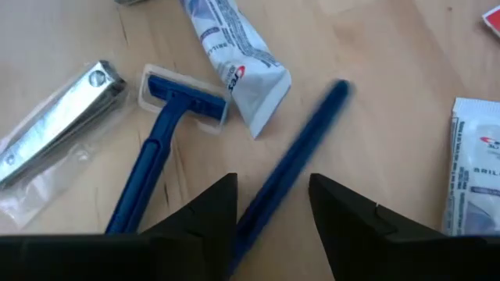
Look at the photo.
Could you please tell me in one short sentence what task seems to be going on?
The gripper seems to be picking up or placing a small item among toiletries on a wooden surface.
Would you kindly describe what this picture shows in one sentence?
A black gripper is above a light wooden surface holding a blue razor, a dark blue stick-like object, a nail clipper in clear plastic and white packages with printing on them.
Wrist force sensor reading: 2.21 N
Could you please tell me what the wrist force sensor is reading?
The wrist force sensor is reading 2.21 N.
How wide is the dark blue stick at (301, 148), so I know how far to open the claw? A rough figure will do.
around 1 cm
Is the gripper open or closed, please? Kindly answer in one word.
Open
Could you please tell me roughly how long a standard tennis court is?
A standard tennis court is about 23.8 metres long.
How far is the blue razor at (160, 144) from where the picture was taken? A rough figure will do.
around 10 cm
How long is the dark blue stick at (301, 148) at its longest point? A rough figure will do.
around 9 cm
